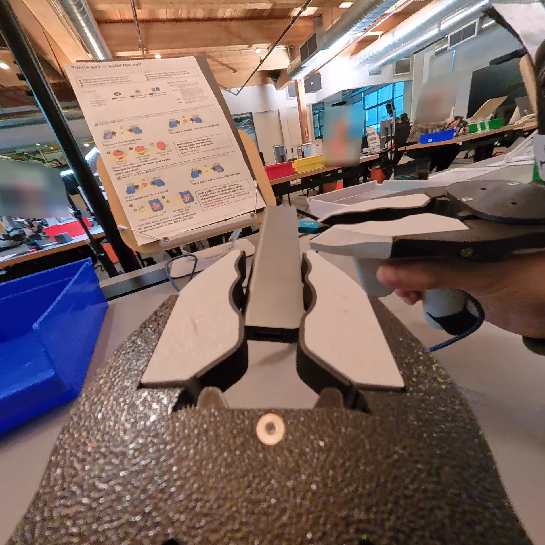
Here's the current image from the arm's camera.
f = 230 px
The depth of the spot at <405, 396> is 59mm.
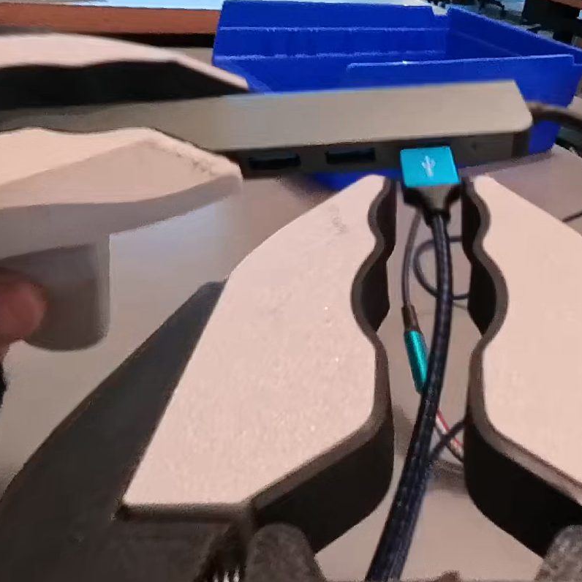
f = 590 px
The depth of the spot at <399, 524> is 121mm.
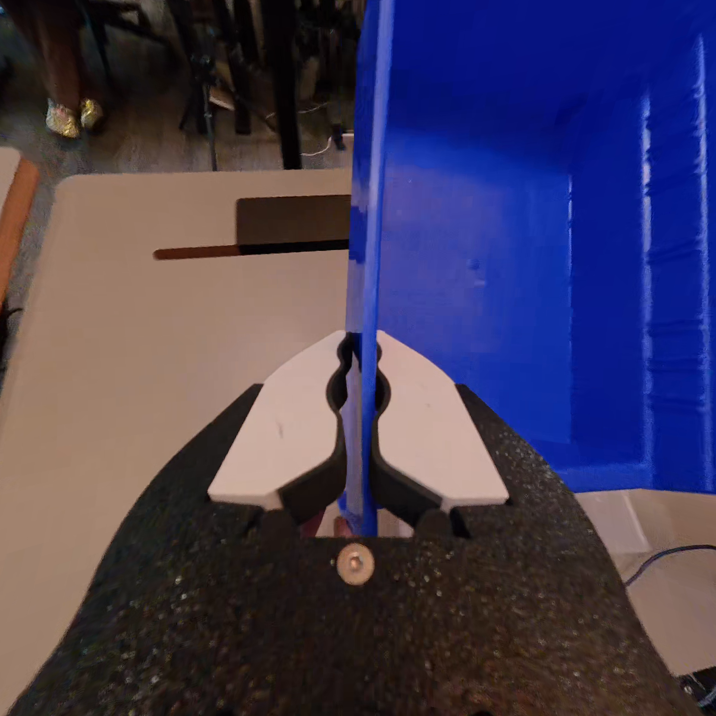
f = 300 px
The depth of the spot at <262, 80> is 1658mm.
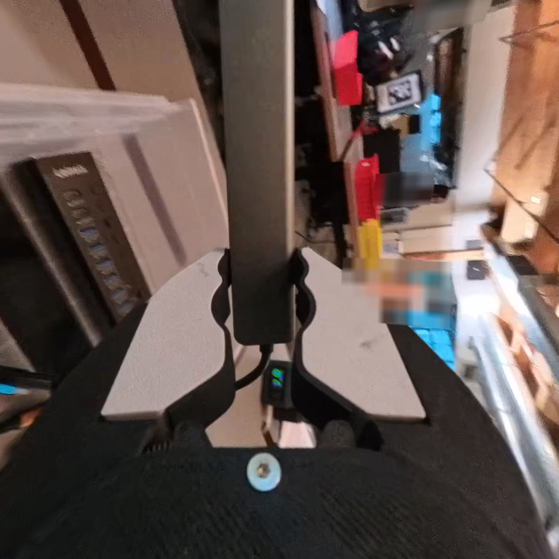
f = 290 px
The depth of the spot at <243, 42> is 101mm.
